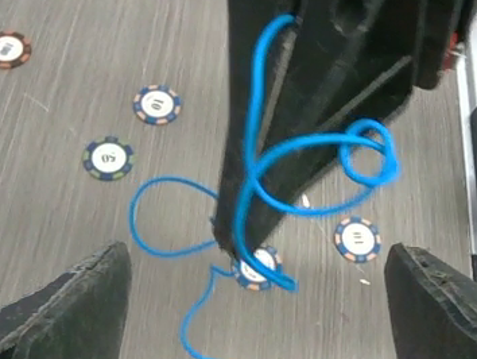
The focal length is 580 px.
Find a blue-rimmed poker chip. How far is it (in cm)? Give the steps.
Position in the image: (355, 235)
Edge pixels: (340, 222), (375, 257)
Size in the image = sqrt((375 - 340)^2 + (257 - 222)^2) = 49 px
True size ≈ 4.0 cm
Depth = focal length * true size / size in the image = 580 * 4.0 / 49 = 47.3 cm
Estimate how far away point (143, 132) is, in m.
0.50
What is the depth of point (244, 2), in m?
0.15
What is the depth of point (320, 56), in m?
0.15
